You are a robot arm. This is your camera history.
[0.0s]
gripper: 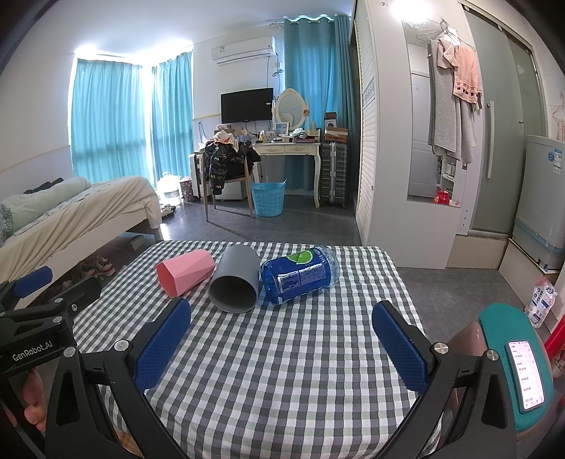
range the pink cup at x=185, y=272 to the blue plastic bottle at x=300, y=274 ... 0.18 m
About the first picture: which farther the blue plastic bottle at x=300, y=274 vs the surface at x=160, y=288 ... the surface at x=160, y=288
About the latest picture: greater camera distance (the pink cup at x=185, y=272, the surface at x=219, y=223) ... the surface at x=219, y=223
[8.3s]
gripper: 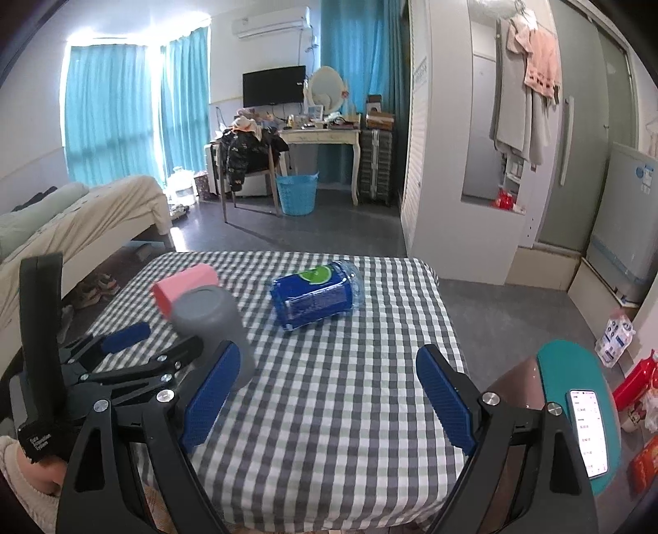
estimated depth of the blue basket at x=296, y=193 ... 1.96 m
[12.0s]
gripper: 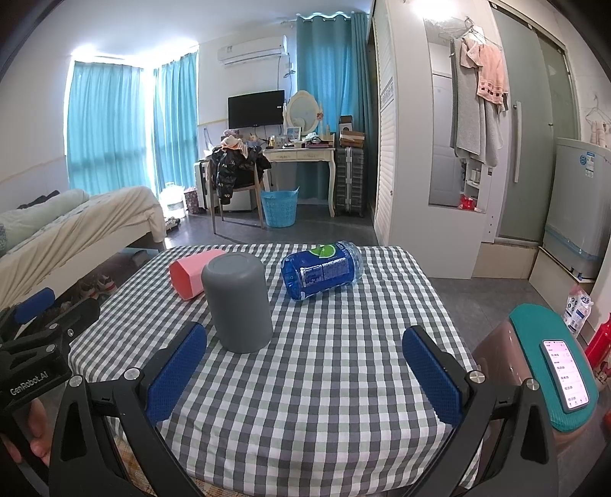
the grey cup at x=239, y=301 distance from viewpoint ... 0.23 m
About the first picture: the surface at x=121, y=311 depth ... 0.29 m
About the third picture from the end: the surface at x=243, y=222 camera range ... 2.05 m
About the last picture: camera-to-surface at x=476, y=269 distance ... 1.23 m
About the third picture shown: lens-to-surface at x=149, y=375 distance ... 0.06 m
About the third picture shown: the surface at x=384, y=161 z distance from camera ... 1.54 m
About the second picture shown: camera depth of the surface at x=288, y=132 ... 2.02 m
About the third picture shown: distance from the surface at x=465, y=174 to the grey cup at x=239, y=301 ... 1.33 m
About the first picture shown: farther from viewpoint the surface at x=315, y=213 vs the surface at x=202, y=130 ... the surface at x=202, y=130
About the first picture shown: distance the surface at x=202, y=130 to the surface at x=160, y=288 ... 3.08 m
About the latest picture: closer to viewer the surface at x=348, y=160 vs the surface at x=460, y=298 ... the surface at x=460, y=298
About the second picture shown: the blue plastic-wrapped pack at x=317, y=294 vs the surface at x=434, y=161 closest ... the blue plastic-wrapped pack at x=317, y=294
